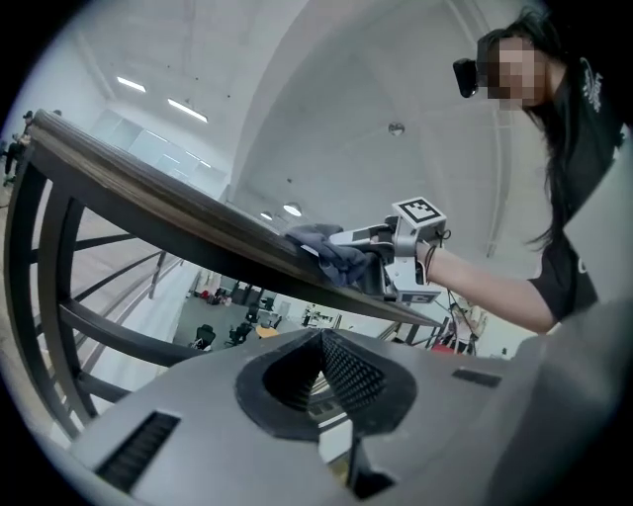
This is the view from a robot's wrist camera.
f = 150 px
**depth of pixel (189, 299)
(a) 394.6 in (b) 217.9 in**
b

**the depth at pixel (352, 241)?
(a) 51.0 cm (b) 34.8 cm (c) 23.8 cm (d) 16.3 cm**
c

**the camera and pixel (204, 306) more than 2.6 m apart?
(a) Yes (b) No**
a

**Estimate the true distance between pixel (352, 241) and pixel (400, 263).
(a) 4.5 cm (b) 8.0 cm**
b

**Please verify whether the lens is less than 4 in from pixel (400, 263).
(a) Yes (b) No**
b

